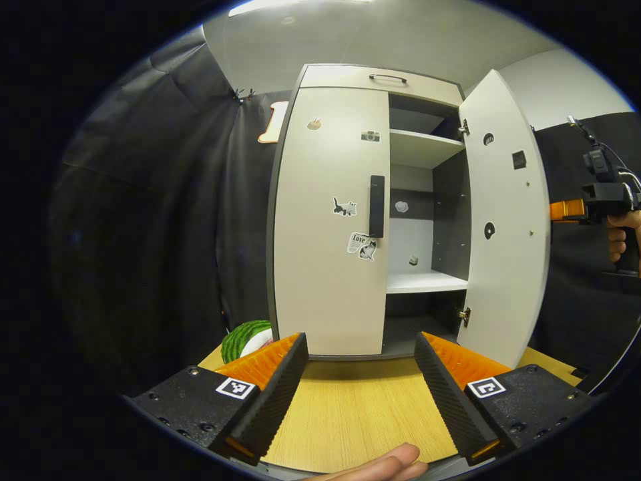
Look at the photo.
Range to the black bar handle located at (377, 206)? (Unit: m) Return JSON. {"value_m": 0.402}
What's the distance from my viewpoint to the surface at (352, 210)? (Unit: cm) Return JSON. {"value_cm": 43.8}
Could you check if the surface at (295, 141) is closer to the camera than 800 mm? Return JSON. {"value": true}
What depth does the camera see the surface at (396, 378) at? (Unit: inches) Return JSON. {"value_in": 18.7}
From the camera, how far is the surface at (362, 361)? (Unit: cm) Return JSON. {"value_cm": 57.7}
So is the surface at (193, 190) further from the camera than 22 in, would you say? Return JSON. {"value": true}
